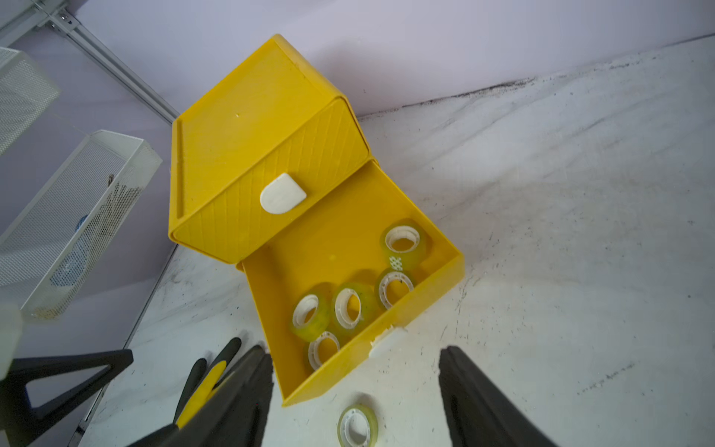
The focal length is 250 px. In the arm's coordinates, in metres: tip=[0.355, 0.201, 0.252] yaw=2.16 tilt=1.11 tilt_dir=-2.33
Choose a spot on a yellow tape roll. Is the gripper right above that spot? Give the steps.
Yellow tape roll: at (306, 328)
Where the gripper would land: (442, 388)
Error right in the image ≈ -0.108 m
Error up in the image ≈ 0.044 m
Image right, in the arm's axes = (cos(yaw), sin(yaw)) = (cos(2.16), sin(2.16)) = (-0.556, 0.831)
Image up, in the arm's axes = (-sin(yaw), cos(yaw)) = (-0.831, -0.556)
Move = error right × image right + error up × image up = -0.108 × (-0.556, 0.831) + 0.044 × (-0.831, -0.556) = (0.023, -0.114) m
New position = tip + move = (0.355, 0.201) + (0.023, -0.114) = (0.378, 0.087) m
Length of the move = √(0.023² + (-0.114)²) = 0.116 m
Lined up (within 0.02 m)? 0.116 ≥ 0.02, so no
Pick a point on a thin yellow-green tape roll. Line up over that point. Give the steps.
Thin yellow-green tape roll: at (358, 421)
Where the gripper would land: (442, 388)
Error right in the image ≈ -0.098 m
Error up in the image ≈ -0.030 m
Image right, in the arm's axes = (cos(yaw), sin(yaw)) = (cos(2.16), sin(2.16)) = (-0.556, 0.831)
Image up, in the arm's axes = (-sin(yaw), cos(yaw)) = (-0.831, -0.556)
Move = error right × image right + error up × image up = -0.098 × (-0.556, 0.831) + (-0.030) × (-0.831, -0.556) = (0.079, -0.065) m
New position = tip + move = (0.355, 0.201) + (0.079, -0.065) = (0.434, 0.136) m
Length of the move = √(0.079² + (-0.065)²) = 0.102 m
Already lined up (within 0.02 m)? 0.102 ≥ 0.02, so no
